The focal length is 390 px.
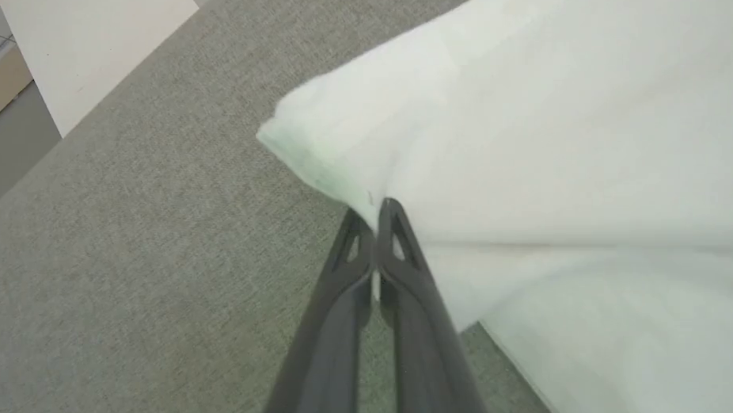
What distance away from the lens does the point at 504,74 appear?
5.00 inches

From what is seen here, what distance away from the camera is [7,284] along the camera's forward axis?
0.531 feet

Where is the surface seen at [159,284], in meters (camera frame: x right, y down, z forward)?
(-0.076, 0.028, 0.140)

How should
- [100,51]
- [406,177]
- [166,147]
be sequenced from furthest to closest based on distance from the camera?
[100,51] > [166,147] > [406,177]

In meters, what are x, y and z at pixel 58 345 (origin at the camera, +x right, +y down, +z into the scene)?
(-0.122, 0.055, 0.150)

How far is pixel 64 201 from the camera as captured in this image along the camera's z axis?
0.525ft

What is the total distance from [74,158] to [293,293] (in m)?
0.12

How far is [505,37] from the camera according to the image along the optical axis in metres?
0.13

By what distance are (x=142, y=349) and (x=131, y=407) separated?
0.02m

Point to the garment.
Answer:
(609, 150)

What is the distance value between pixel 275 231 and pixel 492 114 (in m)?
0.08

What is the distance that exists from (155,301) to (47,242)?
0.06 metres

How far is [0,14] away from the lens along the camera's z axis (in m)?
0.50

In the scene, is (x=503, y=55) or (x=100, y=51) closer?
(x=503, y=55)

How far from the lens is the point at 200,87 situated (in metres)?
0.15

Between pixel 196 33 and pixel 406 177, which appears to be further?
pixel 196 33

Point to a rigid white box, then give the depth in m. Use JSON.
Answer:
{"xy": [93, 17], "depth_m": 0.431}

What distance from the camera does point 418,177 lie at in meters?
0.13

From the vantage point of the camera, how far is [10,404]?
0.15 meters
